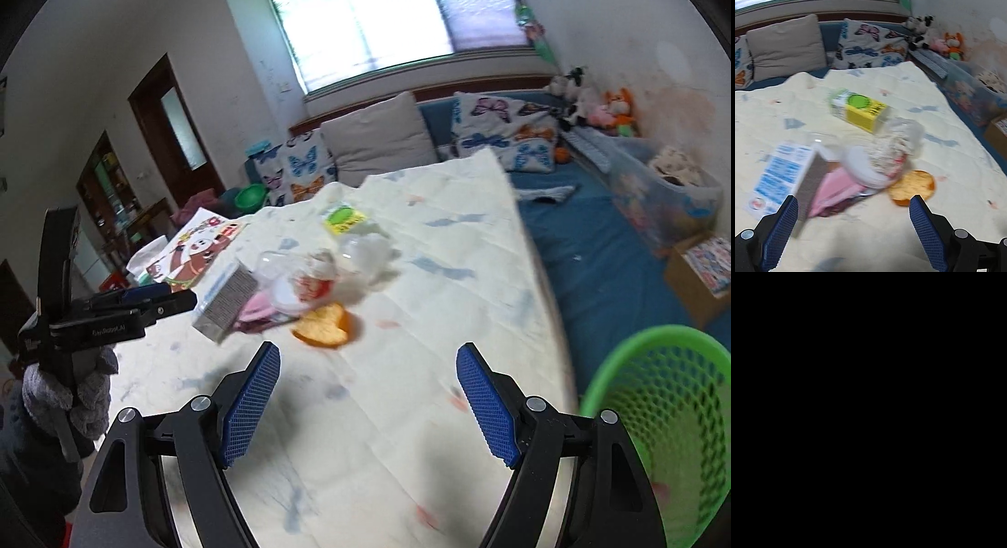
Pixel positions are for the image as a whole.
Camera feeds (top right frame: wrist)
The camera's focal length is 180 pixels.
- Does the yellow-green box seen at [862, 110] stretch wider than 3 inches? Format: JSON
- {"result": false}
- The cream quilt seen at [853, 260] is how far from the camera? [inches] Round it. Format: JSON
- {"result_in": 7}
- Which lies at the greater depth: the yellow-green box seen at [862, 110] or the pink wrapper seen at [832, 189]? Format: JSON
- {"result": "yellow-green box"}
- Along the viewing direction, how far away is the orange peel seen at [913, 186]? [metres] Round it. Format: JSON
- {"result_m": 0.24}
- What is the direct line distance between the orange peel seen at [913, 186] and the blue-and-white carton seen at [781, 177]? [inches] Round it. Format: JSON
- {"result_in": 7}
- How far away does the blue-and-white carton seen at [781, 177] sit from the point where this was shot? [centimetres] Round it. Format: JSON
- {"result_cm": 20}
